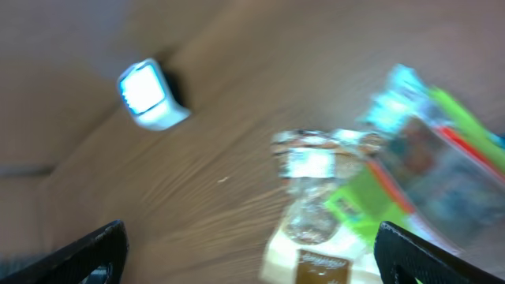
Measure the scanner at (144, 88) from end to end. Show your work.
Physical size ≈ 14.6 cm
Endpoints: (130, 66), (169, 127)
Size in the image = sqrt((169 - 130)^2 + (127 - 66)^2) = 72 px
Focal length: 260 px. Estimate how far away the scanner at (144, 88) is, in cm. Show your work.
Distance = focal length * physical size / size in the image = 260 * 14.6 / 72 = 52.7 cm
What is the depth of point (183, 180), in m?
0.545
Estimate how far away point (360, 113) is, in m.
0.358
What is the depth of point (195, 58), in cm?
55.3
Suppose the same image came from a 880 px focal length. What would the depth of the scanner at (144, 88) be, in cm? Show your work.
Distance = focal length * physical size / size in the image = 880 * 14.6 / 72 = 178.4 cm
